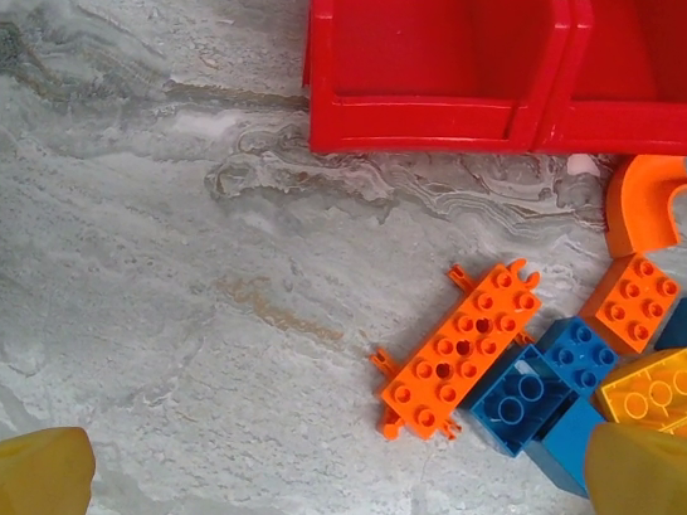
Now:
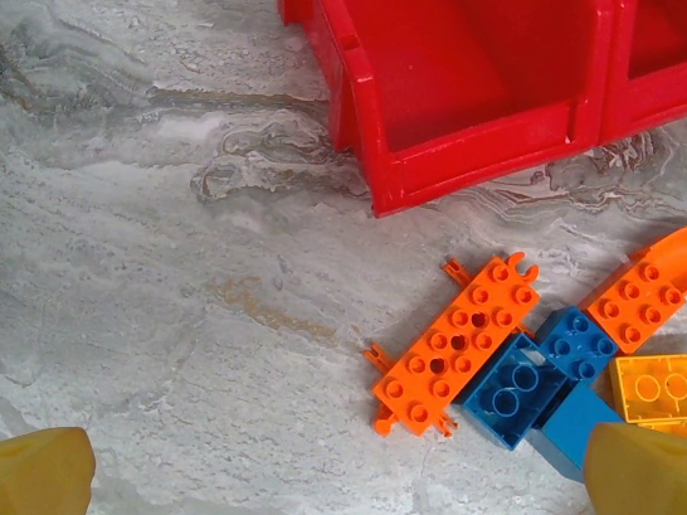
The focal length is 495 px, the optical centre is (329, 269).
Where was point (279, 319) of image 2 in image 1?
[288, 320]
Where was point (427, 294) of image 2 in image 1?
[434, 302]
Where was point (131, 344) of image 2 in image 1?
[138, 338]
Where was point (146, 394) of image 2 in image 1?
[151, 390]
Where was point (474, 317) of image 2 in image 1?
[479, 323]
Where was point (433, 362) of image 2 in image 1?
[439, 366]
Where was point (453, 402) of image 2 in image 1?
[458, 407]
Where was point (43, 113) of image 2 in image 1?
[57, 100]
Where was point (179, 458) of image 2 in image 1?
[182, 455]
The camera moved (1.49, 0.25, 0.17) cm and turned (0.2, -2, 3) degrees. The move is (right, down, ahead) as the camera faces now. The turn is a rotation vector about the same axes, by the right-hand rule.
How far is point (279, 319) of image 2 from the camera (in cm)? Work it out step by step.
Same point in image 1: (288, 320)
Lens distortion: small
With the camera's turn undone = (288, 320) rotated by (-0.2, 2, -3) degrees = (308, 323)
Parallax in x = 308 - 279 = 29 px
Pixels from centre = 308 - 329 = -21 px
Depth = (focal length × move right - pixels from centre × move ahead) / parallax = (495 × 1.49 - (-21) × 0.17) / 29 = (737.55 - (-3.57)) / 29 = 741.12 / 29 = 25.6 cm
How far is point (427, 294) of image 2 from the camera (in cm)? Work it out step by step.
Same point in image 1: (434, 302)
Lens distortion: small
With the camera's turn undone = (434, 302) rotated by (-0.2, 2, -3) degrees = (454, 298)
Parallax in x = 454 - 427 = 27 px
Pixels from centre = 454 - 329 = 125 px
Depth = (focal length × move right - pixels from centre × move ahead) / parallax = (495 × 1.49 - 125 × 0.17) / 27 = (737.55 - 21.25) / 27 = 716.3 / 27 = 26.5 cm
